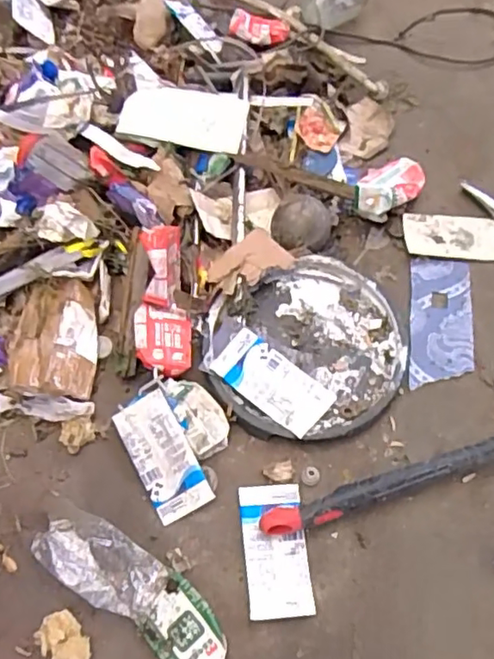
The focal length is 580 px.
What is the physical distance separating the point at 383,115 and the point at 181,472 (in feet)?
2.39

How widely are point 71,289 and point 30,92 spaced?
387 mm

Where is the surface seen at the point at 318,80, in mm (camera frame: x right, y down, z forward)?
(125, -434, 1093)

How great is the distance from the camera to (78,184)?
92.7cm

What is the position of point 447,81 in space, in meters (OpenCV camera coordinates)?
(0.366, -0.446, 1.130)

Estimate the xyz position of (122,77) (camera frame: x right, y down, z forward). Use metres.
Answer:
(-0.211, -0.423, 1.048)

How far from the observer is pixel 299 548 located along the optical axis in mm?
743

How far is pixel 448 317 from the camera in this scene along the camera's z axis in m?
0.90

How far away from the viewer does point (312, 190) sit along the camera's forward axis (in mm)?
975

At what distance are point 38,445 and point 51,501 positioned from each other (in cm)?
8.7

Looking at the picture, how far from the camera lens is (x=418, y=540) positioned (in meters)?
0.74

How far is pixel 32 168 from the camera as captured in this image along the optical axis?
0.90 metres

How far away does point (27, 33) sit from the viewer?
3.787 feet

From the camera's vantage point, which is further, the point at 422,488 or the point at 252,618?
the point at 422,488

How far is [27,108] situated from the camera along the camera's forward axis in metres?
0.99

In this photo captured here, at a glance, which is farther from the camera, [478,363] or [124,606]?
[478,363]

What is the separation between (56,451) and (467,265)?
686 millimetres

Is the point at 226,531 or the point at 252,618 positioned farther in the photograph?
the point at 226,531

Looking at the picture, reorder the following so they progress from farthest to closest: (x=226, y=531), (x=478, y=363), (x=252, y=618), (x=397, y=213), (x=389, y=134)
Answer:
(x=389, y=134)
(x=397, y=213)
(x=478, y=363)
(x=226, y=531)
(x=252, y=618)

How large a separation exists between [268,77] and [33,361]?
0.61 metres

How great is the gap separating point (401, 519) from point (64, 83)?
0.90m

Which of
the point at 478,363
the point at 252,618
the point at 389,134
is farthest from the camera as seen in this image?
the point at 389,134

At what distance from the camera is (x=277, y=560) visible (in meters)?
0.73
